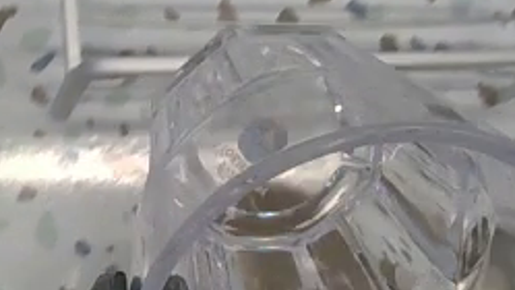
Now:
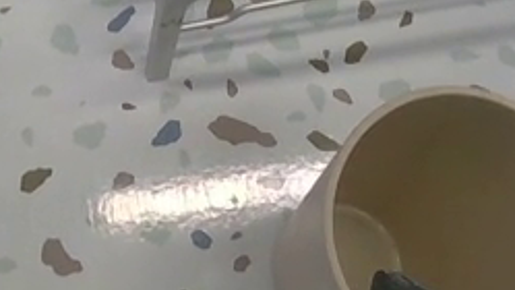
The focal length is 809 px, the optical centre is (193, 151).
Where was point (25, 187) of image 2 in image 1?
out of view
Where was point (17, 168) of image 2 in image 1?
out of view
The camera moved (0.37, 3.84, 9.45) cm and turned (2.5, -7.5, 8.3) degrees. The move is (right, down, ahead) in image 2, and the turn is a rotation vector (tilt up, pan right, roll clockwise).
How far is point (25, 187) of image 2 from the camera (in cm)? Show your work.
Match in image 1: out of view, so can't triangulate
Depth: about 35.0 cm
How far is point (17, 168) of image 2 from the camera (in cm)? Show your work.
Match in image 1: out of view, so can't triangulate
Depth: about 35.1 cm
